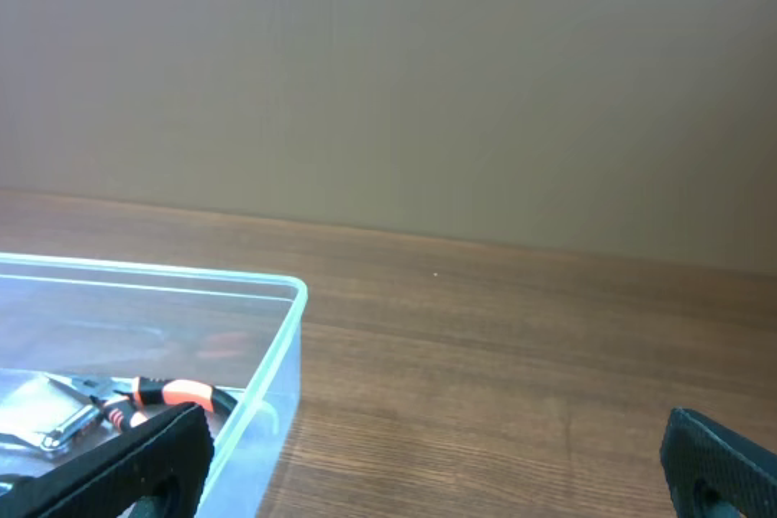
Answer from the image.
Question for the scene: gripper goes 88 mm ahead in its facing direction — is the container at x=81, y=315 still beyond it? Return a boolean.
True

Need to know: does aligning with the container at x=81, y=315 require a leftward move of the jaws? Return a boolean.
True

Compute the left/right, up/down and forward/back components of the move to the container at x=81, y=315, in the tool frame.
Left 262 mm, then down 109 mm, then forward 218 mm

